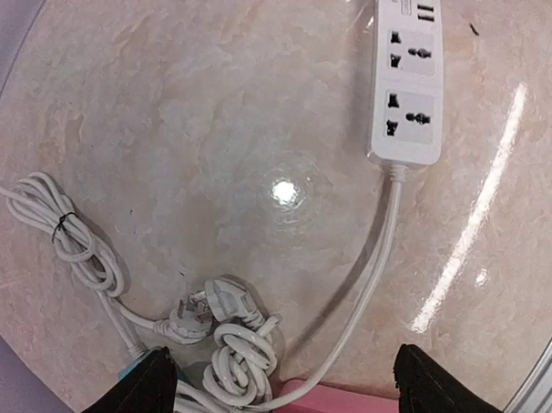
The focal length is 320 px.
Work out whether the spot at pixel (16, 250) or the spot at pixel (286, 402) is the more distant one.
The spot at pixel (16, 250)
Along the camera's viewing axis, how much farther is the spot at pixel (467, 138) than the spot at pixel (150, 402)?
14.0 centimeters
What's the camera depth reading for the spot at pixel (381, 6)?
19.7 centimeters
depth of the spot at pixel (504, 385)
20.8 centimeters
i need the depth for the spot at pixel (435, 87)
19.2 centimeters
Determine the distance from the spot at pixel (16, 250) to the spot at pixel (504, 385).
55.1 centimeters
